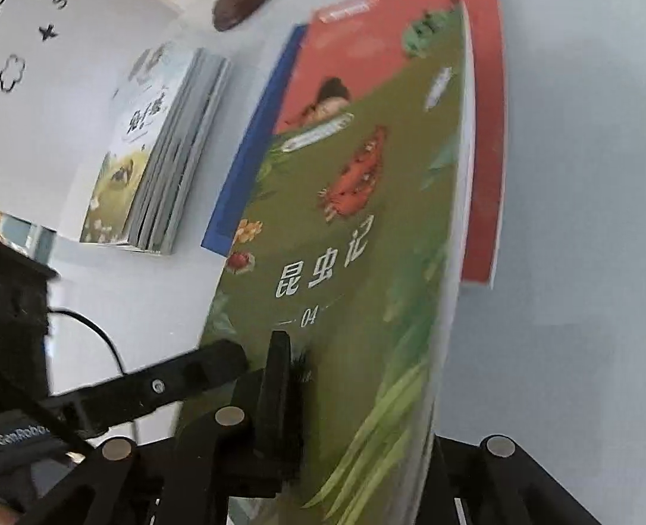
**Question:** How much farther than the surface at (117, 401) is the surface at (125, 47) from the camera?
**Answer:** 128.0 centimetres

